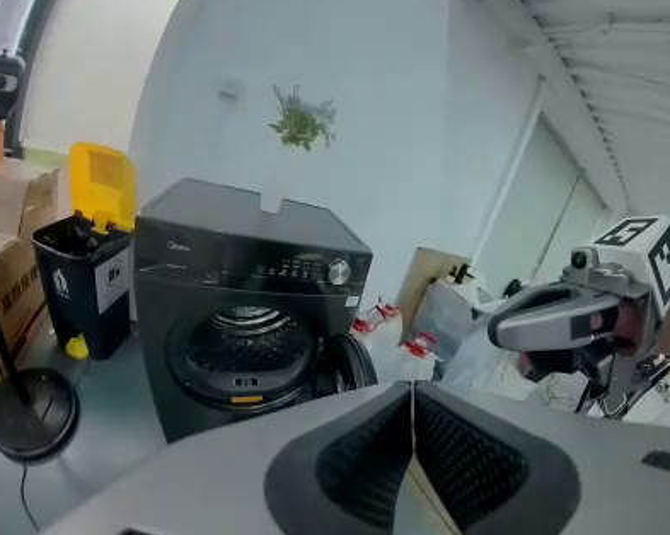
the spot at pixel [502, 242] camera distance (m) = 2.1
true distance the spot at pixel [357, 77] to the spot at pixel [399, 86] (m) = 0.2
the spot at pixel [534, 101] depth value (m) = 1.3
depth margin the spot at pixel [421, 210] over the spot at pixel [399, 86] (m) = 0.4
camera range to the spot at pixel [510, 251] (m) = 2.2
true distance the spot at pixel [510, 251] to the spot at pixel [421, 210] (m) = 1.4
